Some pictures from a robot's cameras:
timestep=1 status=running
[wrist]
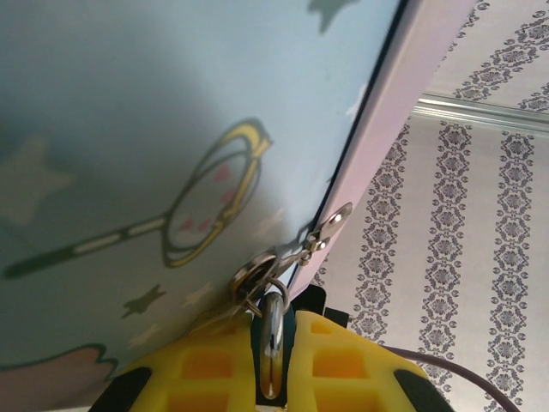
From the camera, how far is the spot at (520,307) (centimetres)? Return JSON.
{"answer_cm": 66.3}
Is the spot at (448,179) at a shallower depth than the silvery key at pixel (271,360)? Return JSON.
{"answer": false}
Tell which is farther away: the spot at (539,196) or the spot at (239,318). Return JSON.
{"answer": "spot at (539,196)"}
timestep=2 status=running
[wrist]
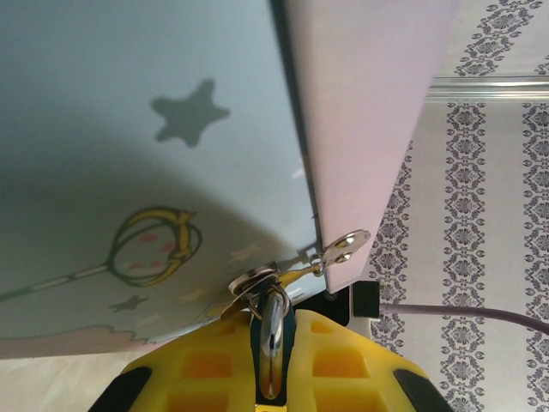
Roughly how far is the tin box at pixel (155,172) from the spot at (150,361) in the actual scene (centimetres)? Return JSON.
{"answer_cm": 4.4}
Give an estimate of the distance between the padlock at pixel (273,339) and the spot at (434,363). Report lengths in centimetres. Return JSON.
{"answer_cm": 66.7}
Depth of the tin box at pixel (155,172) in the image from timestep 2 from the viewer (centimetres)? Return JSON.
{"answer_cm": 3.9}
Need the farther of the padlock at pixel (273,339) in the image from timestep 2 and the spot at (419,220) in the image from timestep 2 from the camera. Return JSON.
{"answer": "spot at (419,220) in the image from timestep 2"}
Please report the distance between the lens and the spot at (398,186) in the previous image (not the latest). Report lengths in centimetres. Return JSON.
{"answer_cm": 70.9}
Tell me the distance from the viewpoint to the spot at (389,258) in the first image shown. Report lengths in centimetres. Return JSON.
{"answer_cm": 68.4}
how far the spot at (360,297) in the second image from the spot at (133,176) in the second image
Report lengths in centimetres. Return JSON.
{"answer_cm": 19.1}
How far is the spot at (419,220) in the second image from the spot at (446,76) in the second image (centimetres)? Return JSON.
{"answer_cm": 29.2}
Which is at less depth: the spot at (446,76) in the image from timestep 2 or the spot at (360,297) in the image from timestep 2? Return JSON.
{"answer": "spot at (360,297) in the image from timestep 2"}
